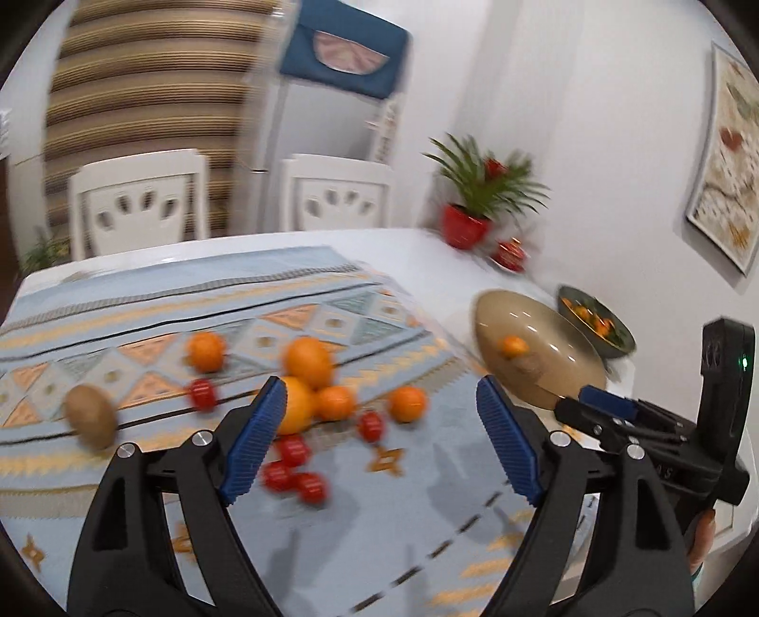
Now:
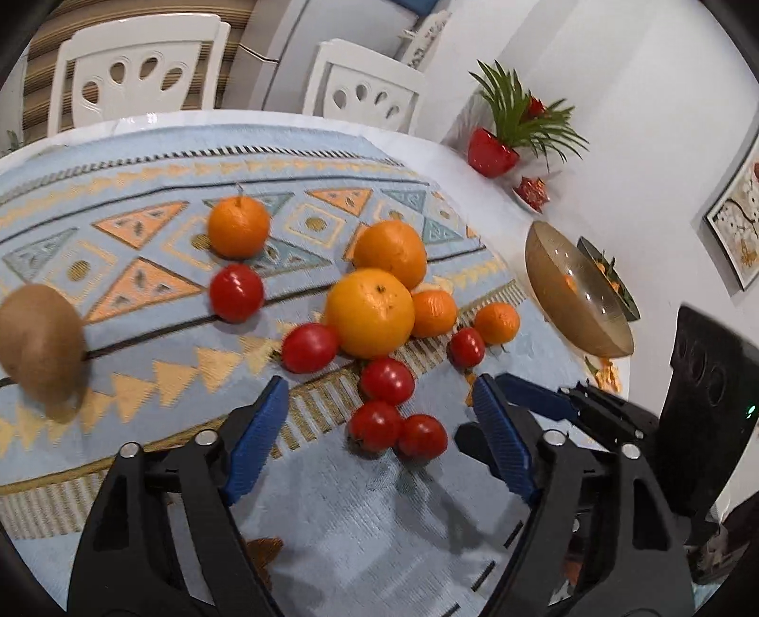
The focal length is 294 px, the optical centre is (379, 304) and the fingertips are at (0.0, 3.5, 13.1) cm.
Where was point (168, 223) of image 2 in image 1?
[165, 349]
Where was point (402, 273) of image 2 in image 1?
[309, 379]
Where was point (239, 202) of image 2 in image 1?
[203, 338]
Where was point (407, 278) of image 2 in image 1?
[314, 381]
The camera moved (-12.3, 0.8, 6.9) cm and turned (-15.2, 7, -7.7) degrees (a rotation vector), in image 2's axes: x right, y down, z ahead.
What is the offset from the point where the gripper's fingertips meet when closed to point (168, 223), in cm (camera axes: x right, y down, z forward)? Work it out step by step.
Match in image 1: (165, 349)
Lens distortion: too large to triangulate
Depth ≈ 17.1 cm
Right of the camera ≈ -15.7 cm
Down from the camera ≈ -6.0 cm
From the fingertips = (right, down, depth) - fingertips = (-15.7, -6.0, 17.1) - (0.0, 3.5, 13.1) = (-15.7, -9.5, 4.0) cm
If I closed now, would that point be between the fingertips? no
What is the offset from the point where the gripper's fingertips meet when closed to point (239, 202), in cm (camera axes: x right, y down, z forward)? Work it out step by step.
Match in image 1: (203, 338)
Lens distortion: too large to triangulate
Depth ≈ 17.1 cm
Right of the camera ≈ -9.3 cm
Down from the camera ≈ -6.7 cm
From the fingertips = (right, down, depth) - fingertips = (-9.3, -6.7, 17.1) - (0.0, 3.5, 13.1) = (-9.3, -10.2, 4.0) cm
If I closed now, would that point be between the fingertips? no
